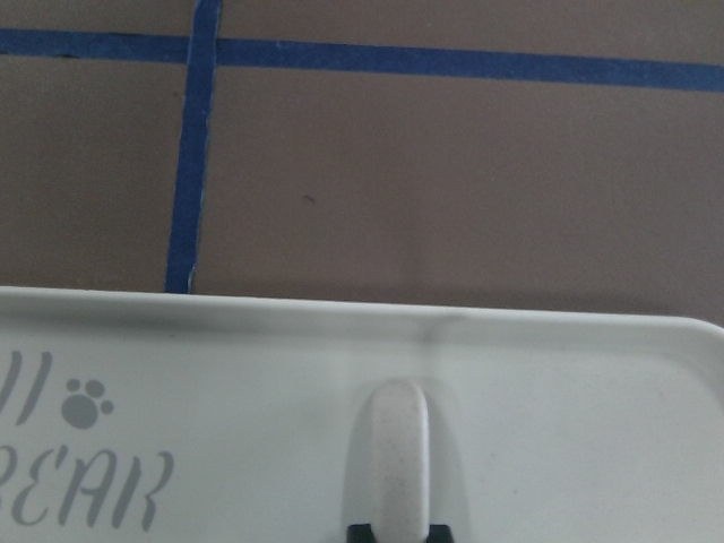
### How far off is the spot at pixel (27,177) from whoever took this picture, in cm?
Looks like 17.8 centimeters.

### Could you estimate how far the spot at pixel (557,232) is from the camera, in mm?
Depth: 175 millimeters.

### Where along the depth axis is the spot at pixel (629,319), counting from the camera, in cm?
The spot at pixel (629,319) sits about 16.3 centimeters away.

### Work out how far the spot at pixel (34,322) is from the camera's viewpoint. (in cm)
Close to 16.8 centimeters.

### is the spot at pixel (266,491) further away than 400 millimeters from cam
no

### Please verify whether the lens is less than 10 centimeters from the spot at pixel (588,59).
no

